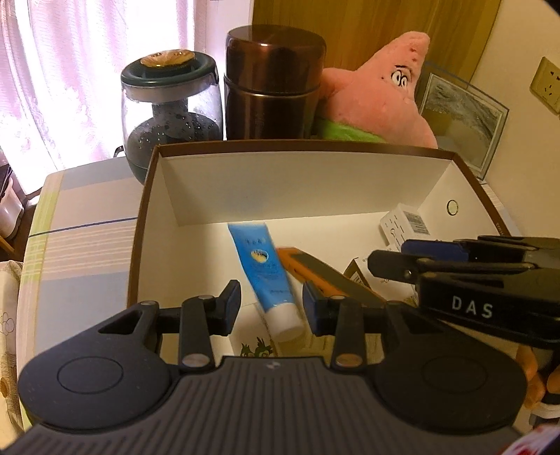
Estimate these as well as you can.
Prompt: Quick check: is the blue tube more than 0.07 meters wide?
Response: no

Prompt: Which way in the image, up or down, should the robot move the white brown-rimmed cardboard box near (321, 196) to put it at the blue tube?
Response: down

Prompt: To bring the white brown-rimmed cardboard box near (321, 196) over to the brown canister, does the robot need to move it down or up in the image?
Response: up

